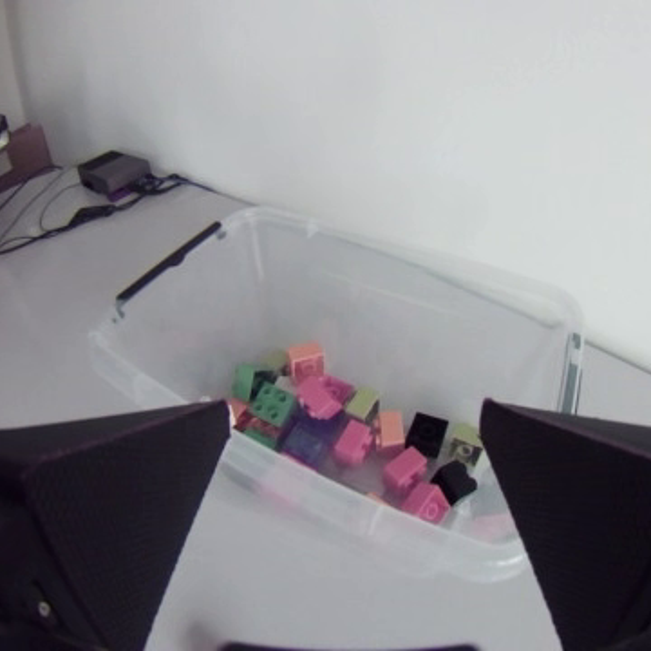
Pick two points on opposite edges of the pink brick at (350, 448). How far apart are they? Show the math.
Actual size ≈ 3.9 cm
Opposite edges: (341, 464), (365, 425)
Size in the image = √((365 - 341)² + (464 - 425)²) = 46 px
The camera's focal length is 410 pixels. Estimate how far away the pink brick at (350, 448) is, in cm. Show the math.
Depth = focal length · actual size / size in the image = 410 · 3.9 / 46 = 34.8 cm
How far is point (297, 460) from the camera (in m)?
0.316
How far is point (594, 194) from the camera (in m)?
0.377
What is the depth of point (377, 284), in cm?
31.4
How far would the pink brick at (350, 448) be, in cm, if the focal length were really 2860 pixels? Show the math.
Depth = focal length · actual size / size in the image = 2860 · 3.9 / 46 = 242.5 cm
